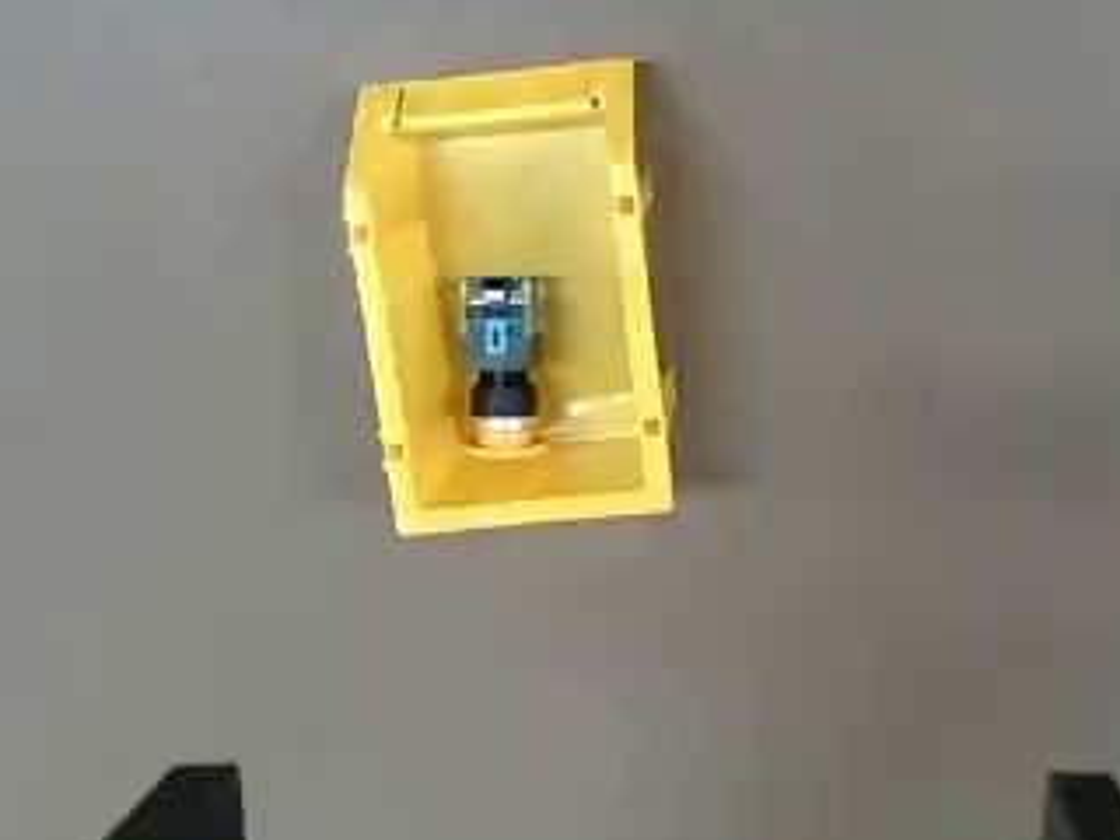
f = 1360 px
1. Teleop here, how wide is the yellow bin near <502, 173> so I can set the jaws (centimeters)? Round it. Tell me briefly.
From the image, the width of the yellow bin near <502, 173> is estimated at 11 centimeters.
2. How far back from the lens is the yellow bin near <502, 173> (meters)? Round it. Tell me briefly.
Measured from the camera, the yellow bin near <502, 173> is 0.58 meters away.
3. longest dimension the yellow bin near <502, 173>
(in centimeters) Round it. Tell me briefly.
End to end, the yellow bin near <502, 173> spans about 18 centimeters.
